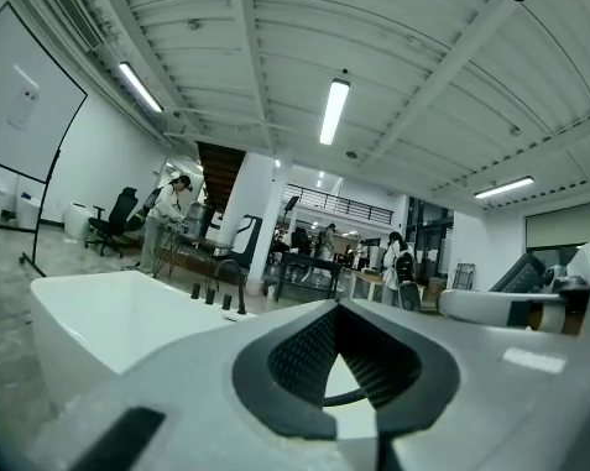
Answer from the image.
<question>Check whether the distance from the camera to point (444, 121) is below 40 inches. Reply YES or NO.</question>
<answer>NO</answer>
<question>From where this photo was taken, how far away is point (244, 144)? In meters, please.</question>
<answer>3.584 meters</answer>
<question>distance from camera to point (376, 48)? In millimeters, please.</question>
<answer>1078 millimeters</answer>
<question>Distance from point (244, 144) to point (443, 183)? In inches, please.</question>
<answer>168.6 inches</answer>
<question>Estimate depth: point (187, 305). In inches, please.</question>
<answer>37.1 inches</answer>
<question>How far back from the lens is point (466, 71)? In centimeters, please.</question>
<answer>84.3 centimeters</answer>
